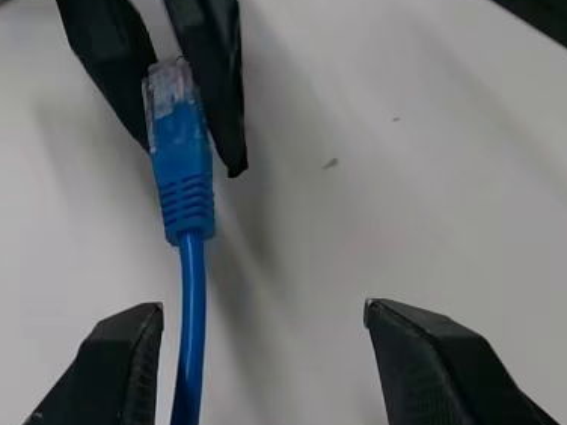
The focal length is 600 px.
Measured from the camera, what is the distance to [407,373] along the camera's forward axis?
0.087m

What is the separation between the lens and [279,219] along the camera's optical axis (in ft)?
0.638

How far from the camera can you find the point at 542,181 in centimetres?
21.5

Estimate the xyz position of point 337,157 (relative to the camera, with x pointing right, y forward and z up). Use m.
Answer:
(0.018, 0.212, 0.019)

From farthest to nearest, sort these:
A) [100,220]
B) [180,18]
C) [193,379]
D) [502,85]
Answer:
[502,85] → [100,220] → [180,18] → [193,379]

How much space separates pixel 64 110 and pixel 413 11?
0.149 metres

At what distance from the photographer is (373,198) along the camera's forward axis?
203mm

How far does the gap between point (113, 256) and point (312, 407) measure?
7.5 centimetres

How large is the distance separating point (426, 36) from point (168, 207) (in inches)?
6.78

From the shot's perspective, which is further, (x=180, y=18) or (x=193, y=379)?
(x=180, y=18)

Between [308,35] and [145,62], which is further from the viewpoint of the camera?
[308,35]

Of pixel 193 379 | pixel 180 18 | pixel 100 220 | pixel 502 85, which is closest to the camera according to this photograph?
pixel 193 379

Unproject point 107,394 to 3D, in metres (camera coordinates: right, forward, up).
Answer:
(-0.021, 0.068, -0.022)

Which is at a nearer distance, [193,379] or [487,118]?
[193,379]

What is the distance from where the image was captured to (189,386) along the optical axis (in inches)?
3.87

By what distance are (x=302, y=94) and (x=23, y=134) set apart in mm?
103

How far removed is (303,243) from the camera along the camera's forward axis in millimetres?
190

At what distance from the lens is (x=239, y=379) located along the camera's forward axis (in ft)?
0.528

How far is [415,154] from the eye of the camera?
0.216 m

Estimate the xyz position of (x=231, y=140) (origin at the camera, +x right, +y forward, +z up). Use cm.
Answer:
(-1.2, 13.4, 1.6)

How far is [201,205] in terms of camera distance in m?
0.115

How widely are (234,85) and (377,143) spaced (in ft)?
0.310

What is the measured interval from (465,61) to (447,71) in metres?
0.010
